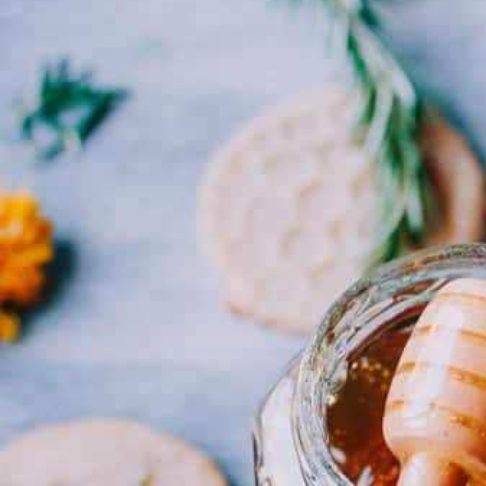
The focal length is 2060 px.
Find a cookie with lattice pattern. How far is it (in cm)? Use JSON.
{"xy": [316, 208], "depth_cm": 44.2}
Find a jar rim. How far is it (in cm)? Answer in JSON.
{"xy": [411, 296], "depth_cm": 34.2}
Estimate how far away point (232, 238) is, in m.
0.438
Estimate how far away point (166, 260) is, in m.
0.442
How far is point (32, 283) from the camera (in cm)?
43.1
